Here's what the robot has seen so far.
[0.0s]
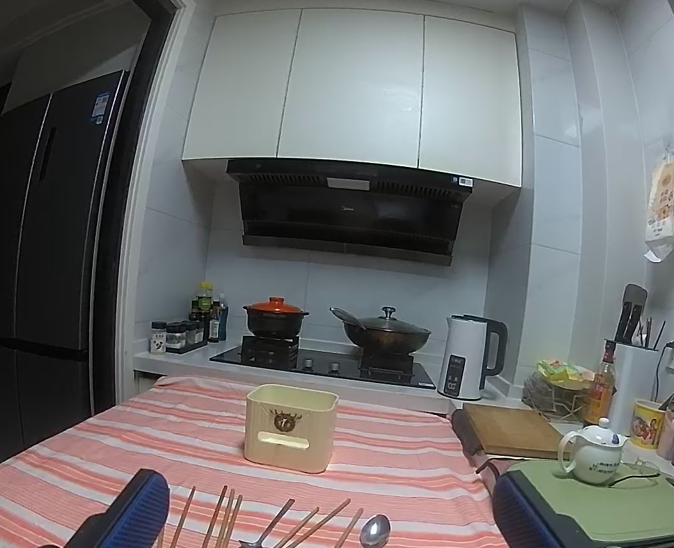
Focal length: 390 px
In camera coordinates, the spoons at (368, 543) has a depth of 437 mm.
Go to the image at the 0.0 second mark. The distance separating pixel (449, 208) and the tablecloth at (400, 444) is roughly 981 mm.
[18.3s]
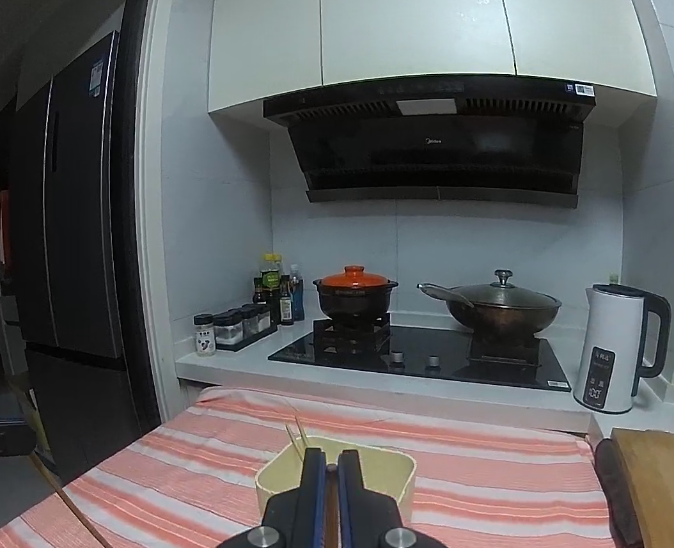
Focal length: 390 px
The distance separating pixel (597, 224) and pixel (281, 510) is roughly 1362 mm.
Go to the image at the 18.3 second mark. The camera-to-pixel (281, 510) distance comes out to 78 mm.
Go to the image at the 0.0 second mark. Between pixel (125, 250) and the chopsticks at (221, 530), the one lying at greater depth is pixel (125, 250).
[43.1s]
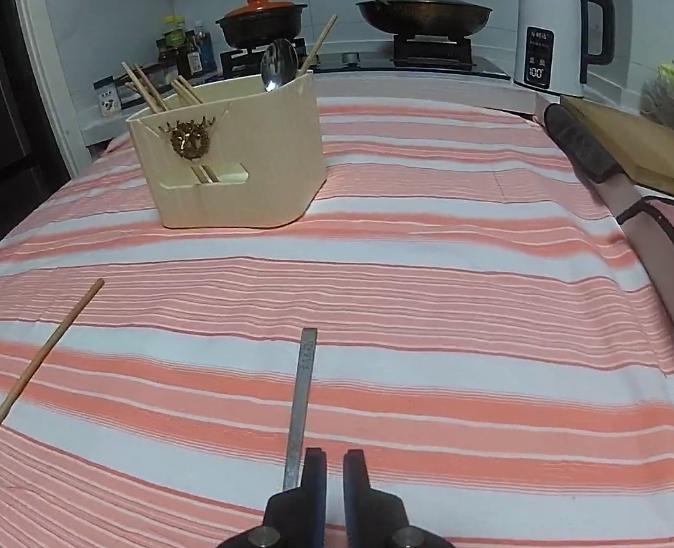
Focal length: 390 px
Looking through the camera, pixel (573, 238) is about 298 mm away.
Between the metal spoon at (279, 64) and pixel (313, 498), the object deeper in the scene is the metal spoon at (279, 64).
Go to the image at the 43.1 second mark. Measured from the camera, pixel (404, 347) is 230 mm away.
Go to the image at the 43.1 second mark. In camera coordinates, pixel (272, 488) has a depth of 166 mm.
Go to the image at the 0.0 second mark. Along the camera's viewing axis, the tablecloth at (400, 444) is 842 mm out.
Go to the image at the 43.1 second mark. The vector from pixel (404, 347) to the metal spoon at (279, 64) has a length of 310 mm.
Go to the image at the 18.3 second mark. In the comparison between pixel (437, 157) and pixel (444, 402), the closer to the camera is pixel (444, 402).
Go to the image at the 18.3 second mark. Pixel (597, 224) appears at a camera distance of 1095 mm.
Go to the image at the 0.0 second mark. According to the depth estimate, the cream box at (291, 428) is 664 mm from the camera.
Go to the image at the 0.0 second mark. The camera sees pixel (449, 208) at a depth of 1506 mm.
